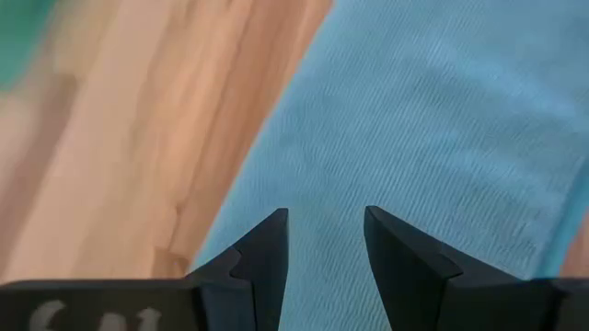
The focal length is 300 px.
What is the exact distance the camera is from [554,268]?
0.405 ft

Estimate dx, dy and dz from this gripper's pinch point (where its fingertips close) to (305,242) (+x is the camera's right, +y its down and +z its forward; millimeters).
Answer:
(-6, 17, 37)

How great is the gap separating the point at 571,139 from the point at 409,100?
7.2 centimetres

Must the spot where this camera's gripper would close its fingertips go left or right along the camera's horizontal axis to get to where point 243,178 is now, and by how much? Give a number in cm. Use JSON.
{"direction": "left", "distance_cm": 3.9}

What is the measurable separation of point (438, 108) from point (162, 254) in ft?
0.534

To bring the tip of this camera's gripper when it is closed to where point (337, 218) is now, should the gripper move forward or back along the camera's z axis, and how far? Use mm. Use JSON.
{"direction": "forward", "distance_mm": 37}

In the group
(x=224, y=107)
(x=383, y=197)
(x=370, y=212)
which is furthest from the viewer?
(x=224, y=107)

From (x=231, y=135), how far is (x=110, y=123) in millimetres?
82

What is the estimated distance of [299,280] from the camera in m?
0.144

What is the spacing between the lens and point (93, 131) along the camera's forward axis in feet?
0.607

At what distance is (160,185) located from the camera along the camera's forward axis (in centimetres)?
16.9

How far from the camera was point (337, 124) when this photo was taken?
0.506 ft

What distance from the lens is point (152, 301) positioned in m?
0.036

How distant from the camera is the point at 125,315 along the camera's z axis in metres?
0.037

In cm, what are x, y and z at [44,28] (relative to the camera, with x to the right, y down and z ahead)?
(-17.9, -10.0, 21.0)

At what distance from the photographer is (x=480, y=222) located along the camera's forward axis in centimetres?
13.4

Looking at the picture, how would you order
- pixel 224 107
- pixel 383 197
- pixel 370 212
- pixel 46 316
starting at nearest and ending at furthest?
pixel 46 316, pixel 370 212, pixel 383 197, pixel 224 107

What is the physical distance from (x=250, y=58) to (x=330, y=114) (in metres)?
0.060

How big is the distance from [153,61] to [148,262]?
0.122 meters

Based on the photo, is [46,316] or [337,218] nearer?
[46,316]

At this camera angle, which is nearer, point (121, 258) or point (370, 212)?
point (370, 212)

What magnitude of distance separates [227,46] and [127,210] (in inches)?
4.42

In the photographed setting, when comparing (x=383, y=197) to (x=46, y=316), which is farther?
(x=383, y=197)

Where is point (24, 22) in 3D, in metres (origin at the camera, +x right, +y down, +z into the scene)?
(-0.185, -0.099, 0.201)

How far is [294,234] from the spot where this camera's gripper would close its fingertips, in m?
0.042

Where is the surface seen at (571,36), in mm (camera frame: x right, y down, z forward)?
(131, -63, 141)

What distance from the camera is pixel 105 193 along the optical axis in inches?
6.89
